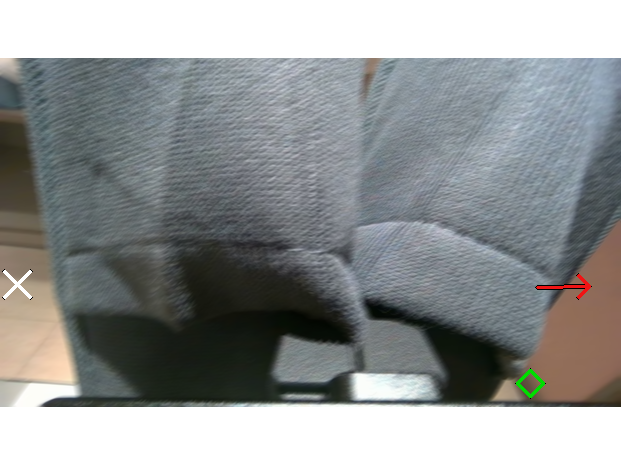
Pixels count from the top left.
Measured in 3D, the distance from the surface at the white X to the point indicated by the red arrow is 1.402 m.
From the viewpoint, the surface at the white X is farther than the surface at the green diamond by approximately 0.122 m.
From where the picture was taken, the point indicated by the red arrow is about 0.624 m away.
